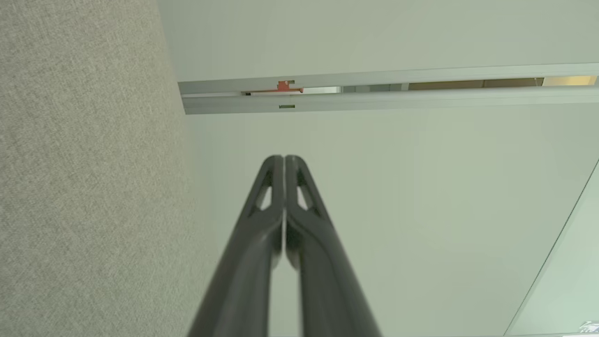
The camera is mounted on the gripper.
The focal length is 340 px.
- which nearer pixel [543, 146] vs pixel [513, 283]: pixel [543, 146]
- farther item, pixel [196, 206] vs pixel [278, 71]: pixel [278, 71]
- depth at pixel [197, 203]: 45.5 cm
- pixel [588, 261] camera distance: 115.6 cm
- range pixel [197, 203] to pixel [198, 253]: 6.6 cm
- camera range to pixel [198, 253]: 44.5 cm
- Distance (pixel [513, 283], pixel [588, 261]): 26.5 cm
